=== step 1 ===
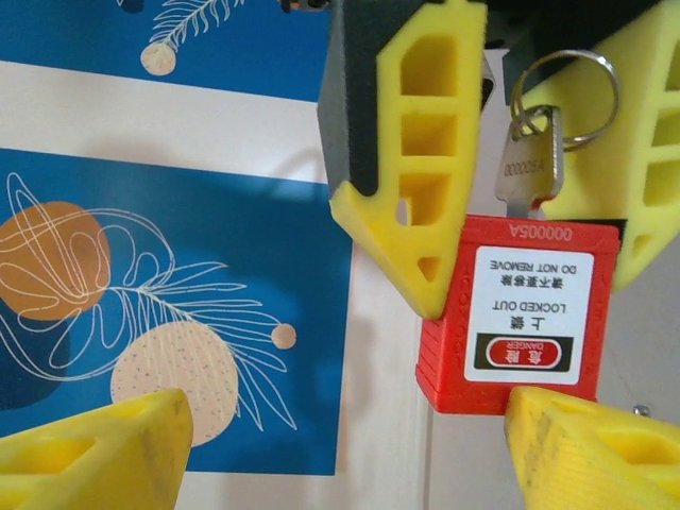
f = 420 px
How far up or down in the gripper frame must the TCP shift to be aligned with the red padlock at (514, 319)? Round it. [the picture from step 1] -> 2 cm up.
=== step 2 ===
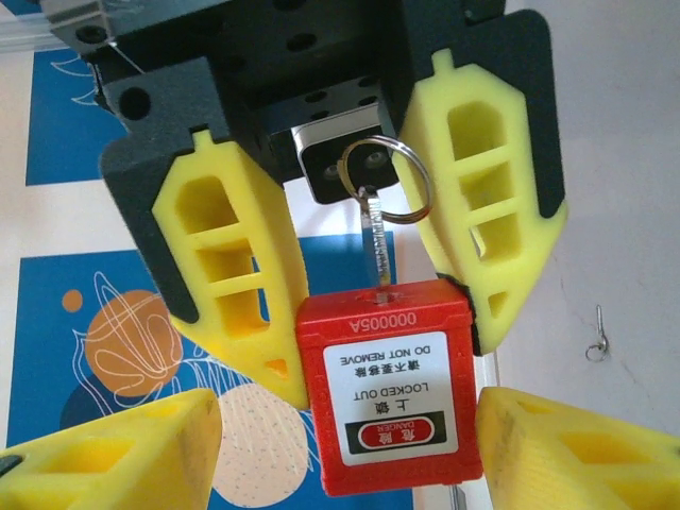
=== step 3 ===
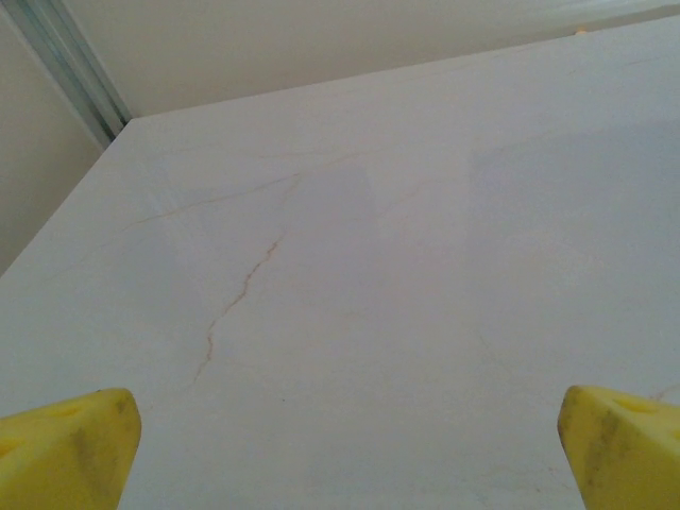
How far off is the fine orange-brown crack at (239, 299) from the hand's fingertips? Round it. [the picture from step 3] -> Approx. 15 cm.
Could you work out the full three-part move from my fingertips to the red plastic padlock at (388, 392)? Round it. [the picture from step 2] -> 1 cm right, 0 cm up, 0 cm forward.
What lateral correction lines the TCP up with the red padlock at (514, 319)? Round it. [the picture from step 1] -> 4 cm right.
